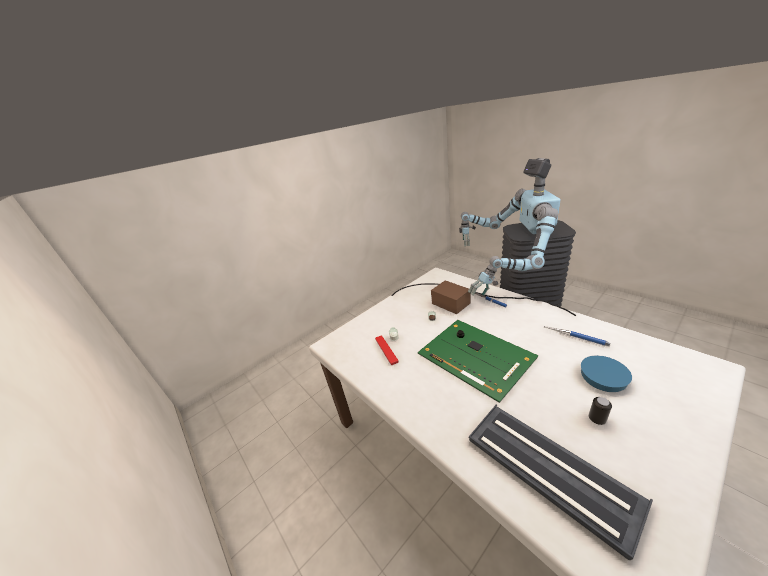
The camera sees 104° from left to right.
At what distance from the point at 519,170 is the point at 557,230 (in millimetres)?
1480

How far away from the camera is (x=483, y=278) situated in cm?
182.5

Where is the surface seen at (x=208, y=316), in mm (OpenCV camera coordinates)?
(-1421, 231, 2449)

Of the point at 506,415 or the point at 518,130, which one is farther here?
the point at 518,130

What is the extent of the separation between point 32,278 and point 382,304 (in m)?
1.672

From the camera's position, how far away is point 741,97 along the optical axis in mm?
1969

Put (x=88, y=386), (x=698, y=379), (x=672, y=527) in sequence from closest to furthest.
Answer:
(x=672, y=527) < (x=88, y=386) < (x=698, y=379)

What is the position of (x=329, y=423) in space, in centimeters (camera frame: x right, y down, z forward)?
(-39.9, 99.2, 221.3)

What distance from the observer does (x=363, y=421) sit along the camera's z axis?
86.06 inches

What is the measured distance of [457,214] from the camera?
160.26 inches

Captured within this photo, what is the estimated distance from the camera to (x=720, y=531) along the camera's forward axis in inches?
55.51

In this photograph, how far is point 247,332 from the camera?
106.82 inches

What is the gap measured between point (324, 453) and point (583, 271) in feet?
9.983

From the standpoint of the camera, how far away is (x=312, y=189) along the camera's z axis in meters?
2.719

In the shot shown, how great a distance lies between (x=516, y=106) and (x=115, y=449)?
376.9 cm

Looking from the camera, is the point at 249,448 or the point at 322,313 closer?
the point at 249,448

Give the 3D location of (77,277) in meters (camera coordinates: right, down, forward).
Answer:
(-1.891, -0.065, 1.866)

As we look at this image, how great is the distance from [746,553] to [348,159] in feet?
11.290

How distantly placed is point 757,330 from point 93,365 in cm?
431.7

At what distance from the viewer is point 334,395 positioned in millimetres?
1974

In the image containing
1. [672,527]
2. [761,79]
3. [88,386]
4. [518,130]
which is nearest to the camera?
[672,527]

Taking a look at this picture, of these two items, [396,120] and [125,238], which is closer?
[125,238]

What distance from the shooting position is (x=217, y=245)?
233.7cm
